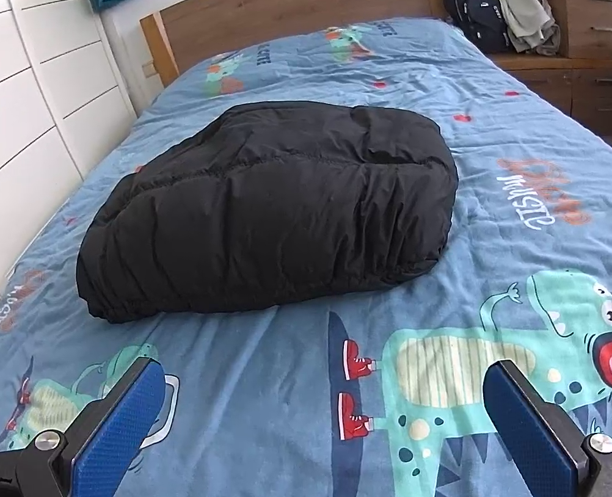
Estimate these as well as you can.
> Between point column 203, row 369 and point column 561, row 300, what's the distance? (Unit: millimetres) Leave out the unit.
403
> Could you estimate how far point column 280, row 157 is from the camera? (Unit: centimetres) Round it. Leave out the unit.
44
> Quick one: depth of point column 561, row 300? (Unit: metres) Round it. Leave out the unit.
0.33
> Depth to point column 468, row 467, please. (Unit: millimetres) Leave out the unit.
250
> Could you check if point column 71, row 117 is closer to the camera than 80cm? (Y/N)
N.
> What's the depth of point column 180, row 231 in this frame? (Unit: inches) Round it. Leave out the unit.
17
